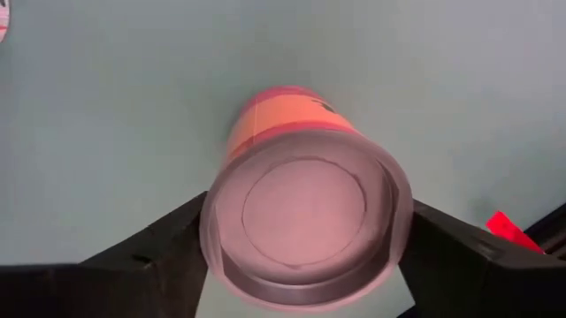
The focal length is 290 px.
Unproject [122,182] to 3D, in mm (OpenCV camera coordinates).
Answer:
(-98, 15, 177)

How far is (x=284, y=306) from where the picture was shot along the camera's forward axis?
0.313 ft

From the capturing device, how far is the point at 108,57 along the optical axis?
150 mm

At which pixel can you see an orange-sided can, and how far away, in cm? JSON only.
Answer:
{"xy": [304, 208], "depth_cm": 9.2}

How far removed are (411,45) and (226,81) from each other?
0.097 metres

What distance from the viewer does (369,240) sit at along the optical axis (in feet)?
0.315

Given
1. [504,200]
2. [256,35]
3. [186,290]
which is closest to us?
[186,290]

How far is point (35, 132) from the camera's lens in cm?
16.6

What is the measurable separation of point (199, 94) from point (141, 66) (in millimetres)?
33

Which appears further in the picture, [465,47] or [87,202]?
[87,202]

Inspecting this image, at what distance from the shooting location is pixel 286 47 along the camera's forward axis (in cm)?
14.7

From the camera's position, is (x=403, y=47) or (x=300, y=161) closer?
(x=300, y=161)

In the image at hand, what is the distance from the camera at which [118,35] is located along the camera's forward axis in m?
0.146

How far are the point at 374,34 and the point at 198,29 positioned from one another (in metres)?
0.089

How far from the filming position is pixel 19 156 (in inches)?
6.75

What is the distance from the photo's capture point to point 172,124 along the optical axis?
0.535 ft

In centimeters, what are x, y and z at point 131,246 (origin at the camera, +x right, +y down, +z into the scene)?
(-3.4, 2.0, 6.6)

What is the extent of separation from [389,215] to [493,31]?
12.0 cm
